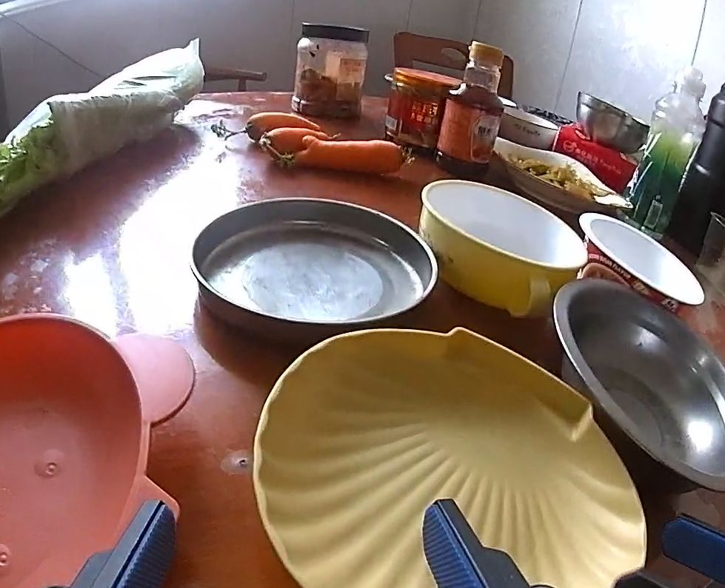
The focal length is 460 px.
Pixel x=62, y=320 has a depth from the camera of 0.16 meters.
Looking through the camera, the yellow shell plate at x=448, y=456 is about 0.17 meters away.
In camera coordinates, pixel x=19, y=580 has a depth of 0.09 meters.
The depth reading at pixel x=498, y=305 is 0.26 meters.
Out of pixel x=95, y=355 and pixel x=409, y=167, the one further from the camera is pixel x=409, y=167.
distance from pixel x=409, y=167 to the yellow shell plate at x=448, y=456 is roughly 0.36 meters
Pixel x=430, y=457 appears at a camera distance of 0.17 meters.
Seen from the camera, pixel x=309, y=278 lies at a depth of 0.27 meters.
